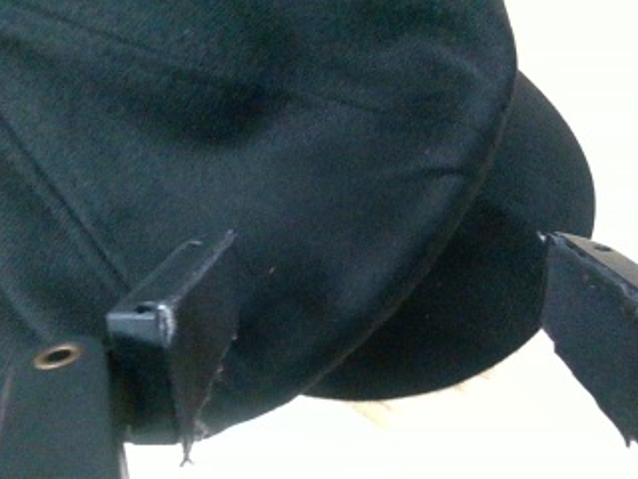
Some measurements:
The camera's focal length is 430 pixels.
**I want to know how far the surface at (339, 110) is from the camera. Answer in meters. No need to be exact.**
~0.14 metres

**distance camera the surface at (579, 218)
Answer in meters. No need to be exact.**
~0.16 metres

**Give the pixel coordinates of the stiff brim.**
(483, 300)

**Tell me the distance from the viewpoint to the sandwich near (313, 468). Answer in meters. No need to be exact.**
no sandwich in this image

